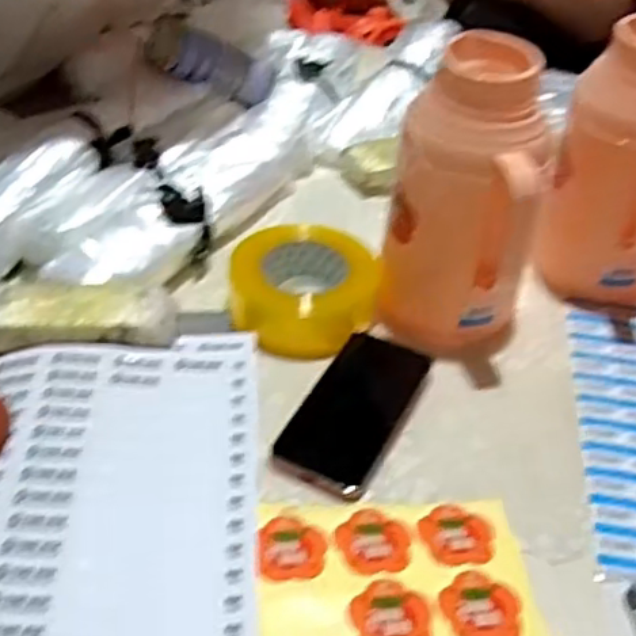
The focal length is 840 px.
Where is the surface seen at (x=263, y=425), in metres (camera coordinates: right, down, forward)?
(-0.043, 0.084, 0.658)

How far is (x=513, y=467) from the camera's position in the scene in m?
0.654

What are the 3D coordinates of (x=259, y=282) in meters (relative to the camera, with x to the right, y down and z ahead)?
(-0.052, -0.032, 0.747)

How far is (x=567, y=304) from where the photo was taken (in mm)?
804

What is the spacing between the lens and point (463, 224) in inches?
27.57

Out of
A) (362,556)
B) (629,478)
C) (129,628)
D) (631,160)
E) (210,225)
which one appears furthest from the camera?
(210,225)

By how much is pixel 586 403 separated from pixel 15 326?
46.8cm

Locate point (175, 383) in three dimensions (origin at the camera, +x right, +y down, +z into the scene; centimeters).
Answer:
(-11.0, 5.0, 64.8)

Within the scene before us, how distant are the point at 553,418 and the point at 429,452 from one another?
0.115 meters

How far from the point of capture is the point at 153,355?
0.668 metres

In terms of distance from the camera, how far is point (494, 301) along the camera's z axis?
740 mm

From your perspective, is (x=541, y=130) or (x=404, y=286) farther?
(x=404, y=286)

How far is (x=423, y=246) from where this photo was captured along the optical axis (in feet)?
2.354

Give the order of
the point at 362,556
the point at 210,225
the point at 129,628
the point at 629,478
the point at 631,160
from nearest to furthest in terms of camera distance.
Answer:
1. the point at 129,628
2. the point at 362,556
3. the point at 629,478
4. the point at 631,160
5. the point at 210,225

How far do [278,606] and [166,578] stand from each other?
0.076 meters

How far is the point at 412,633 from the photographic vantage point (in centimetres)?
53.5

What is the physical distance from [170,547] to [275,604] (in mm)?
78

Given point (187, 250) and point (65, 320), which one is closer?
point (65, 320)

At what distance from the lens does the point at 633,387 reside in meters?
0.725

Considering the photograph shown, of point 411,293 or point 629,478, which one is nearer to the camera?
point 629,478

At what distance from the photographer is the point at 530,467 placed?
0.654 meters

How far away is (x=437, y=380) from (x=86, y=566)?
0.328 metres

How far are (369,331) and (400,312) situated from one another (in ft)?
0.112
